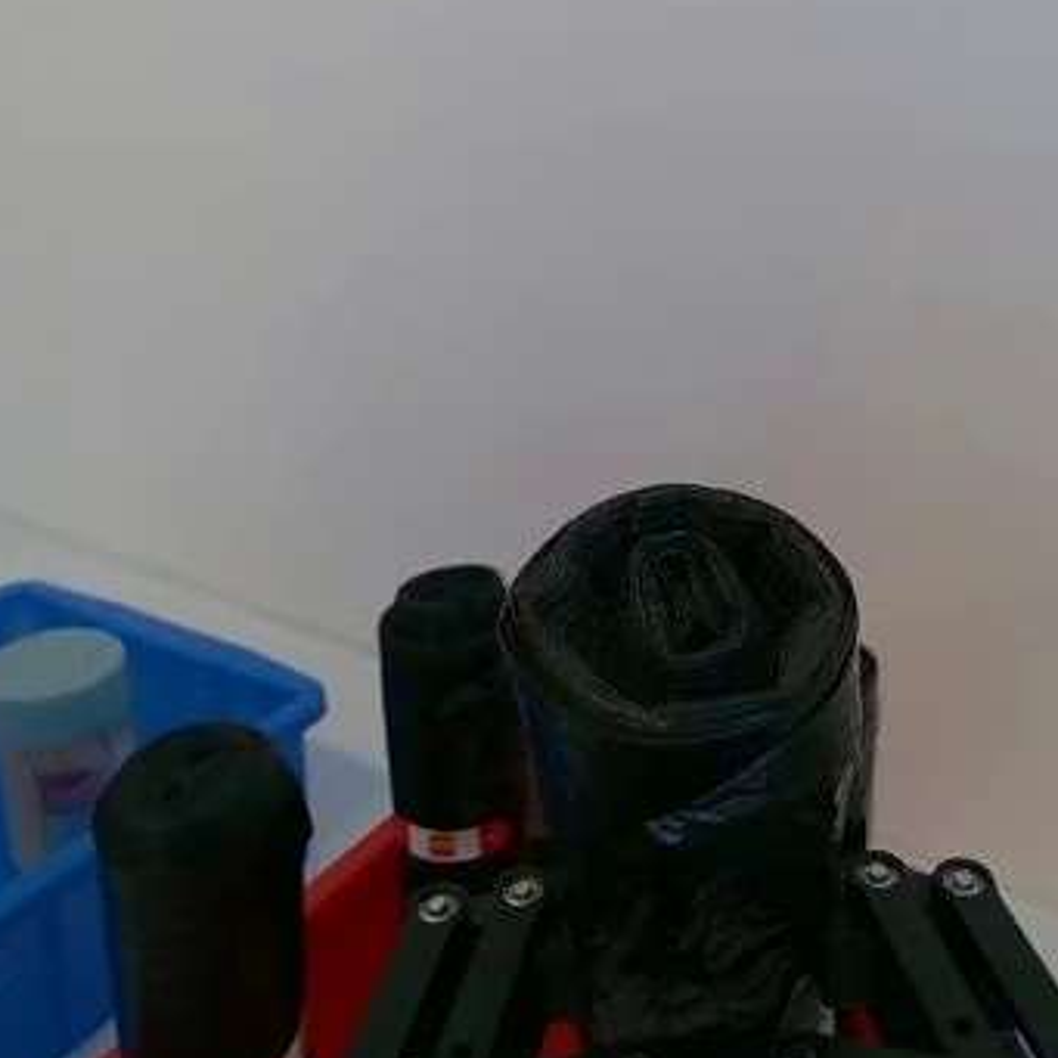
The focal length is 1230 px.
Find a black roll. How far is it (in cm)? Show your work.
Location: (684, 628)
Opposite edges: (540, 797), (860, 725)
Span in the image = √((860 - 540)² + (797 - 725)²) = 328 px
True span ≈ 3.6 cm
Depth = focal length × true span / span in the image = 1230 × 3.6 / 328 = 13.5 cm
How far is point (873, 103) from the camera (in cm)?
39.6
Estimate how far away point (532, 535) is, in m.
0.526
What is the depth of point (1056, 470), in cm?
39.9
